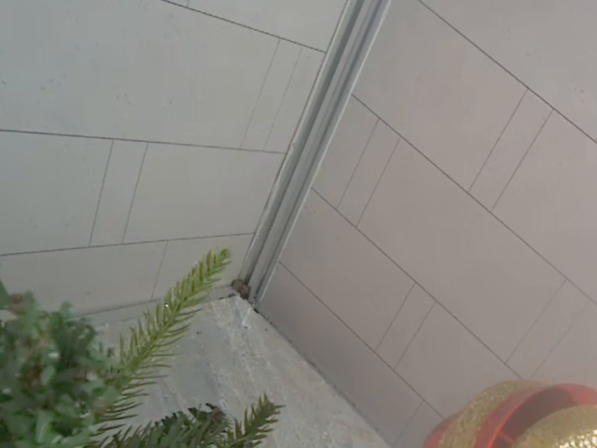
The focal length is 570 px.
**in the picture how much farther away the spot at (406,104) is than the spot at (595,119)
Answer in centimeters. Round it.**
14

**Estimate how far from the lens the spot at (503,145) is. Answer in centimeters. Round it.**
68

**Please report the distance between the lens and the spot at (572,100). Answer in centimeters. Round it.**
63

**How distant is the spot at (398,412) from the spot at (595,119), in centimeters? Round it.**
45

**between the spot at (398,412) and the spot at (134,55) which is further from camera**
spot at (398,412)

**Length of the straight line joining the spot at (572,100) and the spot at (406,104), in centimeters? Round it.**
21

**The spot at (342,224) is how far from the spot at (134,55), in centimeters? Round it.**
31

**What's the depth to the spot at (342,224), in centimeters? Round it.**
82

